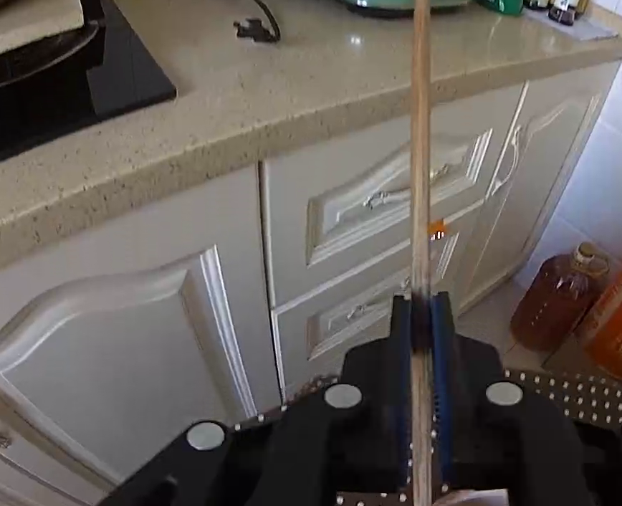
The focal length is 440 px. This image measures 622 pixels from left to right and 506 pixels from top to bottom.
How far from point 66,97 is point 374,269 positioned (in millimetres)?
456

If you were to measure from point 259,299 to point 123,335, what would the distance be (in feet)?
0.545

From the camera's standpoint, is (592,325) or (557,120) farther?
(592,325)

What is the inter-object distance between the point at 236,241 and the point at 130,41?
262 millimetres

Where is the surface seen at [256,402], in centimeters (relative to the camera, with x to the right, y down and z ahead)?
(-9.6, 24.2, 69.0)

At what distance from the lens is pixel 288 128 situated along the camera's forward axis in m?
0.353

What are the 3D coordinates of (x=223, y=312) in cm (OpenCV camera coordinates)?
(-9.8, 6.6, 48.5)

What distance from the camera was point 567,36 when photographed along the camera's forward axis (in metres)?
0.603

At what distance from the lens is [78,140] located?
0.313 metres

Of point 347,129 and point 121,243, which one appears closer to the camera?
point 121,243

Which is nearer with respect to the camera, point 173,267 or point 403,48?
point 173,267

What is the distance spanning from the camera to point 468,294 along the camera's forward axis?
1021 millimetres

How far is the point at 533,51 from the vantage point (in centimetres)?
51.9

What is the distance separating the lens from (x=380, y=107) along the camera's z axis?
1.307ft

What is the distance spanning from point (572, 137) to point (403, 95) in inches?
23.85

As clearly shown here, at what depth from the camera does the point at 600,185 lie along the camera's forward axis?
87.9 centimetres

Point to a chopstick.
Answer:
(420, 177)

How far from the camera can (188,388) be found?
54.4 cm
